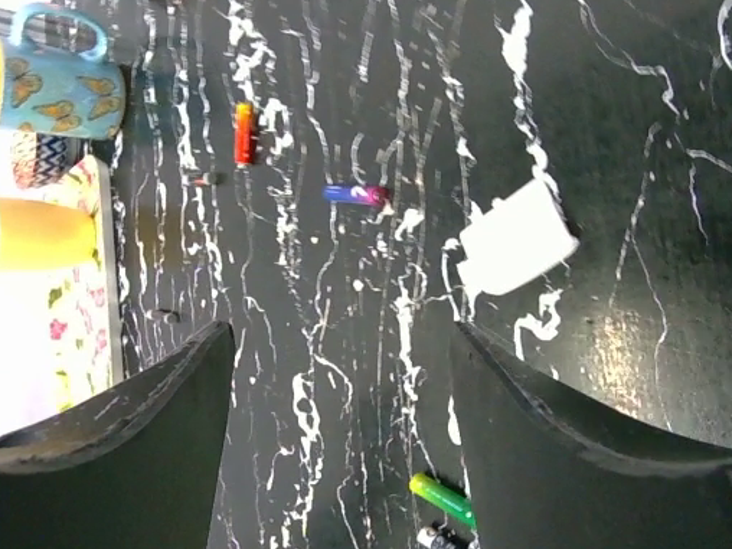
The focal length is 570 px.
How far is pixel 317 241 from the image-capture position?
36.1cm

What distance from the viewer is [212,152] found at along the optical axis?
0.452 meters

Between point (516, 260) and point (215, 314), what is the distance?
27.8cm

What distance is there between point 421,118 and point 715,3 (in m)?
0.136

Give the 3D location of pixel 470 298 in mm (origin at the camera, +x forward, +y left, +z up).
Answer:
(278, -51, -12)

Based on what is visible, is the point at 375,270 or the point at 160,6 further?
the point at 160,6

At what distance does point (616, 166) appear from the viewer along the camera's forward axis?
0.742ft

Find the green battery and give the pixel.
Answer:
(444, 500)

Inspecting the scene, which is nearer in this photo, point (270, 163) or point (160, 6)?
point (270, 163)

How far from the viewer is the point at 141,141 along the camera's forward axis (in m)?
0.549

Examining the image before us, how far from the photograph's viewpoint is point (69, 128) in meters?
0.557

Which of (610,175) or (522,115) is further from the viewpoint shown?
(522,115)

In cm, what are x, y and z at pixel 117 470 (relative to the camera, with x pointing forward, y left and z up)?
(7.1, 3.2, -2.5)

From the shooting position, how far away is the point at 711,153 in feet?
0.663

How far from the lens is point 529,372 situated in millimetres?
107

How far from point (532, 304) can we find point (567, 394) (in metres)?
0.163

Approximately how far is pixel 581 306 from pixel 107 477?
20.9 cm

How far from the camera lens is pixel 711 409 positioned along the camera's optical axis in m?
0.205

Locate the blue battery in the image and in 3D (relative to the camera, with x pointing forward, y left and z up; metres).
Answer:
[358, 195], at (0.318, 0.005, 0.045)
